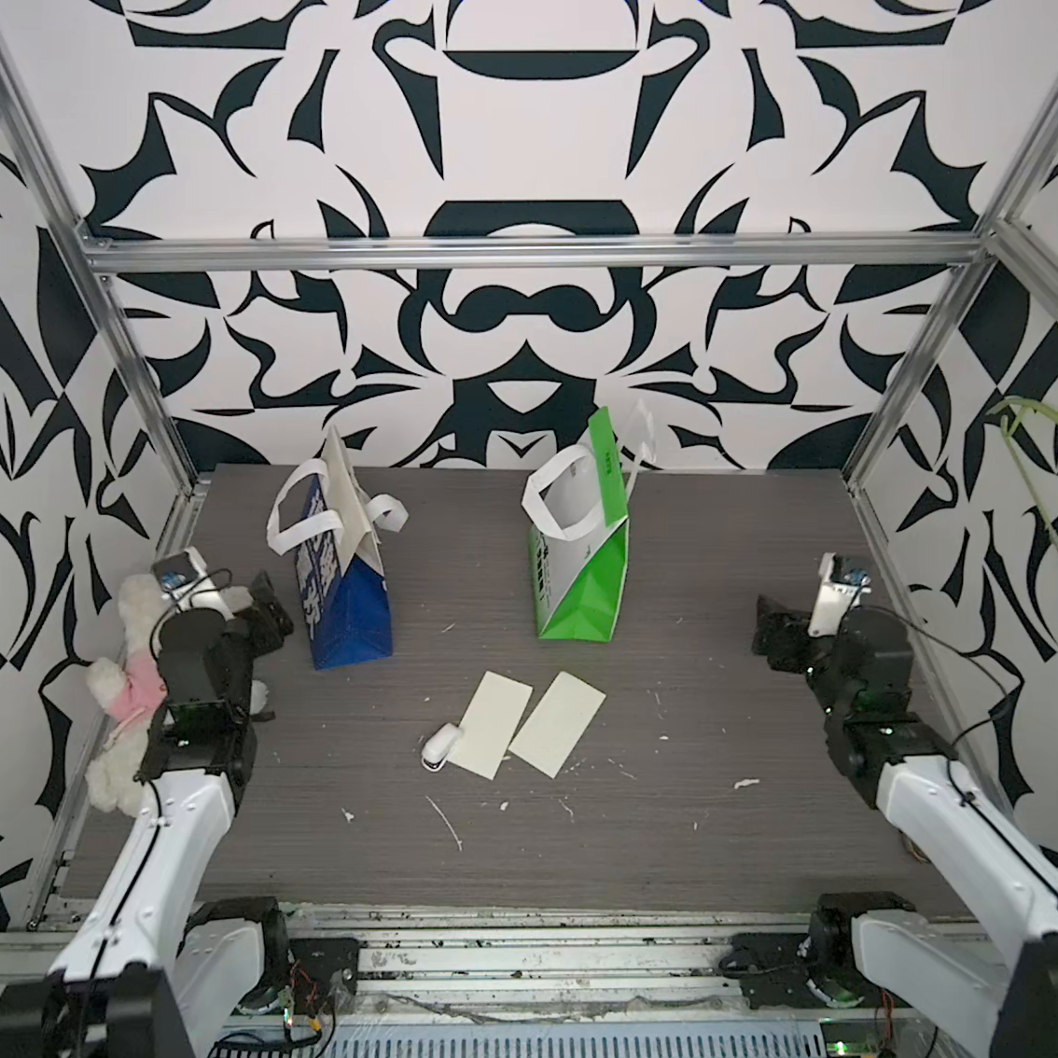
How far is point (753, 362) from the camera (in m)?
1.113
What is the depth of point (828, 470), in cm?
127.4
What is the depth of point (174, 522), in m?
1.231
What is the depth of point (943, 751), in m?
0.596
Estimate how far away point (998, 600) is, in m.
0.936
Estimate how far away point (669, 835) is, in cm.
85.3
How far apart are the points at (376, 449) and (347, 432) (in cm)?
5.8
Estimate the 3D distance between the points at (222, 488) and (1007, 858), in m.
1.155
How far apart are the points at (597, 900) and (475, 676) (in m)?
0.319
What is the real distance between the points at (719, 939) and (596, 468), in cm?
56.1
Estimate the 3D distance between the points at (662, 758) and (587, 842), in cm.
15.0
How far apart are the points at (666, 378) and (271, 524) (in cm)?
64.8
